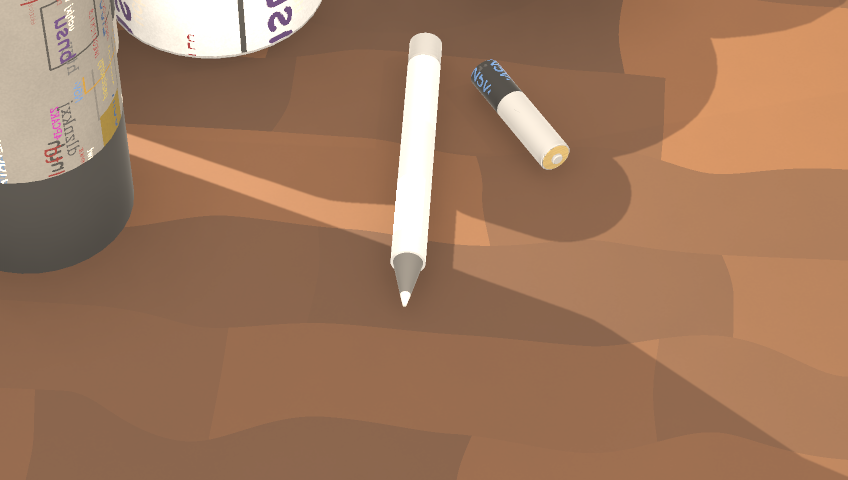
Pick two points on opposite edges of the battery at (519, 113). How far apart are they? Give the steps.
True size ≈ 1.0 cm
Edge pixels: (507, 124), (532, 104)
Apparent size = √((532 - 507)² + (124 - 104)²) = 32 px
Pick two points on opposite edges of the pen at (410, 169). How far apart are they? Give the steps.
True size ≈ 1.0 cm
Edge pixels: (399, 168), (432, 171)
Apparent size = √((432 - 399)² + (171 - 168)²) = 33 px
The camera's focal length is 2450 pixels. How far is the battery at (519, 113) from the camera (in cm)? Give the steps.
Distance = focal length × true size / apparent size = 2450 × 1.0 / 32 = 76.6 cm
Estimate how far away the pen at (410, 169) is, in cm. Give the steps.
Distance = focal length × true size / apparent size = 2450 × 1.0 / 33 = 74.2 cm
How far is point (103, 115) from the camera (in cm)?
71.3
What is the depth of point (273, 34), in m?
0.797
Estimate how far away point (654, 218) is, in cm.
75.5
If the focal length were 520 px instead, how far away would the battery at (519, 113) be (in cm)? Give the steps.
Distance = focal length × true size / apparent size = 520 × 1.0 / 32 = 16.2 cm
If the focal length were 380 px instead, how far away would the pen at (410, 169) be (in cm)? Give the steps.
Distance = focal length × true size / apparent size = 380 × 1.0 / 33 = 11.5 cm
